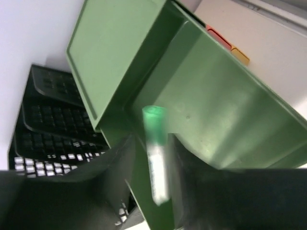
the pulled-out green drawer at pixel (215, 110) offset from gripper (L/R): 7.1 cm to the right
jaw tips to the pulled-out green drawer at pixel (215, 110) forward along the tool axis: 5.9 cm
